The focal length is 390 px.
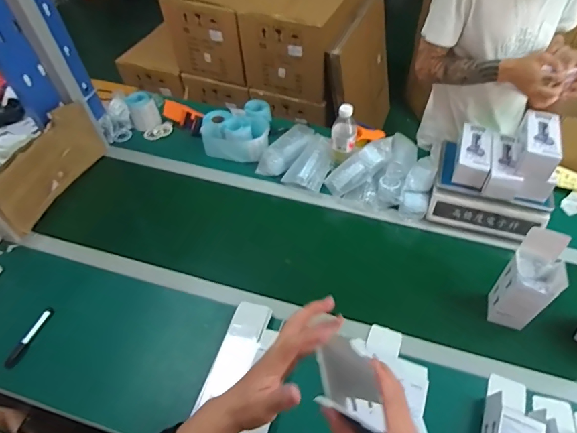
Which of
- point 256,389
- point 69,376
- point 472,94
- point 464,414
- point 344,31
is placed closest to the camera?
point 256,389

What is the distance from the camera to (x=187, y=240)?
1377 millimetres

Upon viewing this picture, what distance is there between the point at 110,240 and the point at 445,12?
1133mm

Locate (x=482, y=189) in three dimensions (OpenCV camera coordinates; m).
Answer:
(0.473, -0.066, 0.921)

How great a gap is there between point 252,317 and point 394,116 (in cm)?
218.1

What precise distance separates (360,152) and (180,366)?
26.48 inches

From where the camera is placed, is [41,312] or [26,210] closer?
[41,312]

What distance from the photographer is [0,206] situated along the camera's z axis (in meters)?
1.01

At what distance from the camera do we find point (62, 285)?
0.95m

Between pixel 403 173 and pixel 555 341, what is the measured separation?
0.53 meters

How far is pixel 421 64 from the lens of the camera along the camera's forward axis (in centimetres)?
103.4

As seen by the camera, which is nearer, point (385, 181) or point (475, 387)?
point (475, 387)

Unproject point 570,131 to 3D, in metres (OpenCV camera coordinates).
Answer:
(0.935, -0.281, 1.228)

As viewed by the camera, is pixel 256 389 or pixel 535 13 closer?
pixel 256 389

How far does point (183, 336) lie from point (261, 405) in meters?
0.53

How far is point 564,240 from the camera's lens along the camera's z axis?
674 millimetres

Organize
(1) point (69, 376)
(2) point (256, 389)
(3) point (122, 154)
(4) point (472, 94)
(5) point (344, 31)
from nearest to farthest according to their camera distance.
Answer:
(2) point (256, 389)
(1) point (69, 376)
(4) point (472, 94)
(3) point (122, 154)
(5) point (344, 31)

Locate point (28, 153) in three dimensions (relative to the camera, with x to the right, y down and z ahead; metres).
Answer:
(-0.637, -0.156, 1.014)

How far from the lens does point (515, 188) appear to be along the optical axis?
87.6cm

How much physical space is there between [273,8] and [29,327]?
4.653ft

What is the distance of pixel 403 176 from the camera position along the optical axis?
1.03 meters

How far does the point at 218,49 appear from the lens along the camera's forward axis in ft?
5.97

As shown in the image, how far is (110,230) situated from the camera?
1.24 meters
